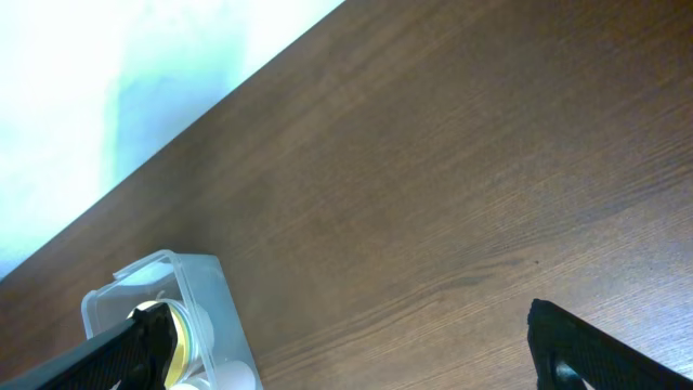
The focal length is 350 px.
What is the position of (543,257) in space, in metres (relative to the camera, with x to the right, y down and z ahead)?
(0.217, 0.069, 0.380)

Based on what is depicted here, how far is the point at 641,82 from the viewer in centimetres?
36.5

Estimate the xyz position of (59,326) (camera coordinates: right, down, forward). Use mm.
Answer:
(-533, 249, 652)

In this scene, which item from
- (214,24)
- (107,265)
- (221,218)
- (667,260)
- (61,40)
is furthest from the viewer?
(107,265)

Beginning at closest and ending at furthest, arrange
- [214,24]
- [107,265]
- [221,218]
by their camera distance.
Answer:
[214,24]
[221,218]
[107,265]

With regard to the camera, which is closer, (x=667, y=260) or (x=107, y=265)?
(x=667, y=260)

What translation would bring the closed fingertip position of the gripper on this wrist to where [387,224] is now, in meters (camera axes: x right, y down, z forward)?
(0.056, 0.005, 0.353)

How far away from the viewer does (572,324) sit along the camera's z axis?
7.7 cm

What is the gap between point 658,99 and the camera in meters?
0.358

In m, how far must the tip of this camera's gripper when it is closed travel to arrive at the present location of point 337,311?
0.382

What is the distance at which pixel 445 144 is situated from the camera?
0.432 m

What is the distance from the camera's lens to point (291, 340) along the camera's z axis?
1.565 ft

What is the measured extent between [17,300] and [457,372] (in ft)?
2.783

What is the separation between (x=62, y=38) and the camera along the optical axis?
1.245ft

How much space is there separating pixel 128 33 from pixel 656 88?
58.3 cm

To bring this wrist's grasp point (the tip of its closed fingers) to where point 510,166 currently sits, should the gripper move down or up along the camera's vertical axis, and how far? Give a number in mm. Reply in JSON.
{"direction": "up", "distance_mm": 66}

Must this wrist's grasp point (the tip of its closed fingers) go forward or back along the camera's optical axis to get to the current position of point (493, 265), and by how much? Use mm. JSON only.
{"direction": "forward", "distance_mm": 302}

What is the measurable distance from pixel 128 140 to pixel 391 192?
16.80 inches

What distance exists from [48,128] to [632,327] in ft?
2.394

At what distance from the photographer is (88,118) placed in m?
0.485

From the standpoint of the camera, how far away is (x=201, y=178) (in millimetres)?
567

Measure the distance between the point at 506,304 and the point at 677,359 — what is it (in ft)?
0.493

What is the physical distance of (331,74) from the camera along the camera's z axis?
50.2cm

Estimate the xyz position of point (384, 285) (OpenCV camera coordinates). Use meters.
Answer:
(0.052, 0.115, 0.439)

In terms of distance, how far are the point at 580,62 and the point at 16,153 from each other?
727 millimetres

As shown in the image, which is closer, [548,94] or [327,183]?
[548,94]

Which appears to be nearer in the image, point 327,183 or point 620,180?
point 620,180
